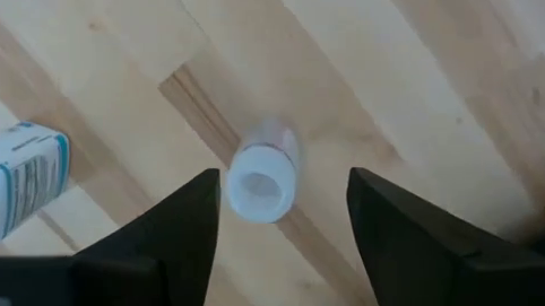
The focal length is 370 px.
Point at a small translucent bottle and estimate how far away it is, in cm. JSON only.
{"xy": [261, 180], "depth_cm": 14.8}
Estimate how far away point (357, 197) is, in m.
0.096
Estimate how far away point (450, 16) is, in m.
0.182
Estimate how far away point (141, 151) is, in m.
0.228
